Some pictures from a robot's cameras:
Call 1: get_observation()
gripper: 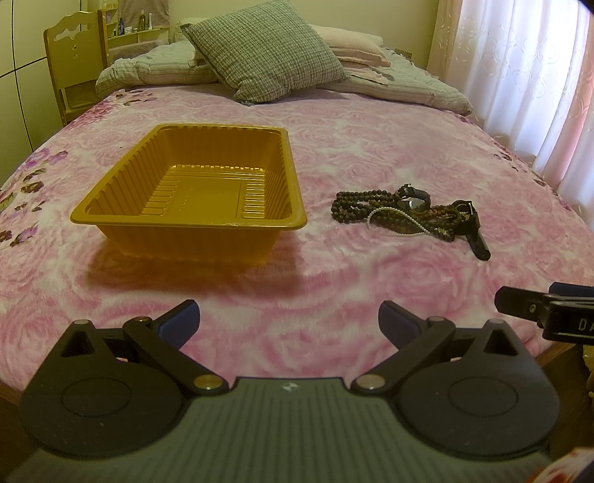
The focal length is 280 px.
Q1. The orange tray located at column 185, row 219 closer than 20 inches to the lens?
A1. yep

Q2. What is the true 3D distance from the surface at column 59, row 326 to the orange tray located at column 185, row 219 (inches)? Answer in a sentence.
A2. The straight-line distance between the surface at column 59, row 326 and the orange tray located at column 185, row 219 is 6.3 inches.

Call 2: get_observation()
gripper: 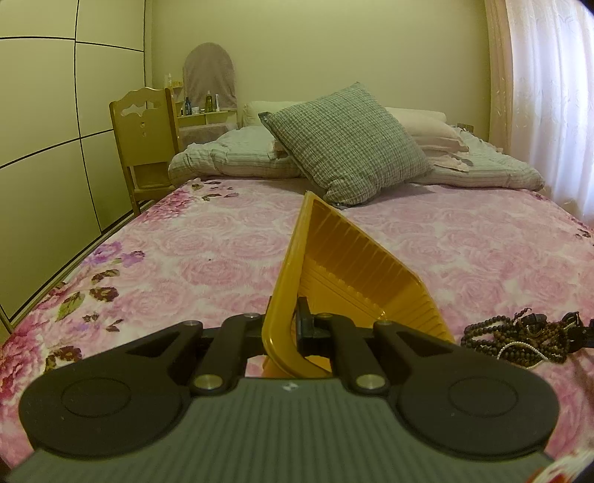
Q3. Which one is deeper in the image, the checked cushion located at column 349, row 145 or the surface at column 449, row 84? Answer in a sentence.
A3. Seen from the camera, of the surface at column 449, row 84 and the checked cushion located at column 349, row 145 the further one is the surface at column 449, row 84.

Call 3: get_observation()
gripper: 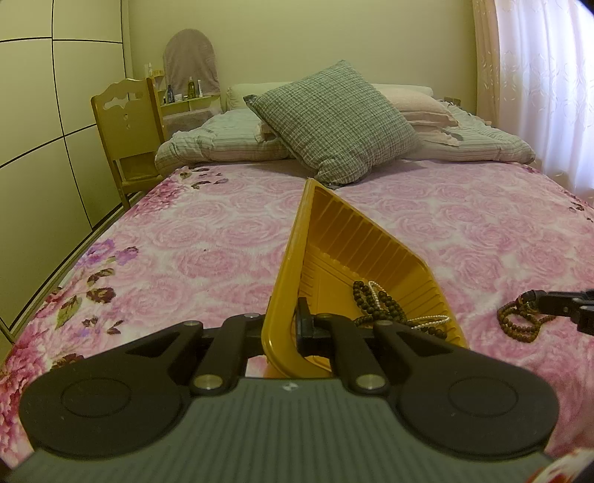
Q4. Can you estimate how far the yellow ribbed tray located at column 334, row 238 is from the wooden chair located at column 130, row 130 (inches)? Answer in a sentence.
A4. The straight-line distance between the wooden chair located at column 130, row 130 and the yellow ribbed tray located at column 334, row 238 is 49.1 inches.

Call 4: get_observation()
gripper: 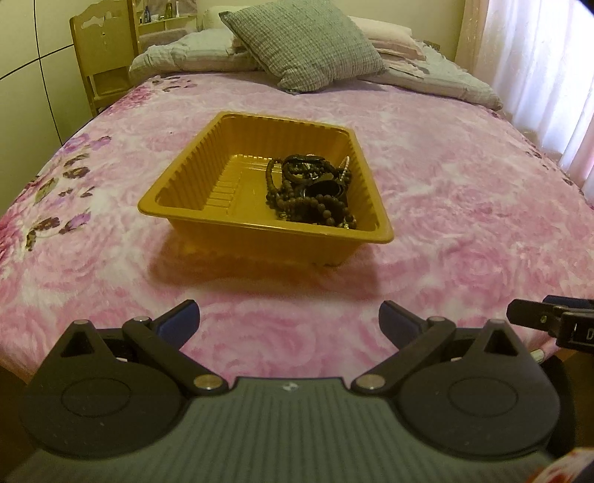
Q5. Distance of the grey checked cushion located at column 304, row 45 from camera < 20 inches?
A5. nope

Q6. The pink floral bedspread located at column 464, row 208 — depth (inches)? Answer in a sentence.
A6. The pink floral bedspread located at column 464, row 208 is at a depth of 14.8 inches.

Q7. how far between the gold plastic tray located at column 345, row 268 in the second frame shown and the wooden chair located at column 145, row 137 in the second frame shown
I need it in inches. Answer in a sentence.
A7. As the crow flies, the gold plastic tray located at column 345, row 268 in the second frame shown to the wooden chair located at column 145, row 137 in the second frame shown is 49.7 inches.

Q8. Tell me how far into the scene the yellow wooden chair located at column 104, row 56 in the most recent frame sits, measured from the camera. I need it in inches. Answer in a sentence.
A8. Looking through the camera, the yellow wooden chair located at column 104, row 56 in the most recent frame is about 36.2 inches away.

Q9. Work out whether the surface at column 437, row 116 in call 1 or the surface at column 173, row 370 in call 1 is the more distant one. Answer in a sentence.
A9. For the surface at column 437, row 116 in call 1 versus the surface at column 173, row 370 in call 1, the deeper object is the surface at column 437, row 116 in call 1.

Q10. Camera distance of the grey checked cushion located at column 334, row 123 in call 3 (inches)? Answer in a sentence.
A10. Along the camera's viewing axis, the grey checked cushion located at column 334, row 123 in call 3 is 27.9 inches out.

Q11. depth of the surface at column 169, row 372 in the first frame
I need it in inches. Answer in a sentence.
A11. The camera sees the surface at column 169, row 372 in the first frame at a depth of 2.4 inches.

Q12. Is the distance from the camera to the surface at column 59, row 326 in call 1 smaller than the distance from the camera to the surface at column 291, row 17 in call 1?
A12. yep

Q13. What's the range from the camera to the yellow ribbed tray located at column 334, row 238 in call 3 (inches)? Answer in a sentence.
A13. The range from the camera to the yellow ribbed tray located at column 334, row 238 in call 3 is 13.5 inches.

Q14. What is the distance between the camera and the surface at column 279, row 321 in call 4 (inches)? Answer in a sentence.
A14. The range from the camera to the surface at column 279, row 321 in call 4 is 8.5 inches.

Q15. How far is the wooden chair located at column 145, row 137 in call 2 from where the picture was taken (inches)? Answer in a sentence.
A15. The range from the camera to the wooden chair located at column 145, row 137 in call 2 is 46.5 inches.

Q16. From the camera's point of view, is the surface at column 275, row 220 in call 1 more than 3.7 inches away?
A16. yep

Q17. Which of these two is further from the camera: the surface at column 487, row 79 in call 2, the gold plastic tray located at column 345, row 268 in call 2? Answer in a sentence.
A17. From the camera's viewpoint, the farther of the surface at column 487, row 79 in call 2 and the gold plastic tray located at column 345, row 268 in call 2 is the surface at column 487, row 79 in call 2.

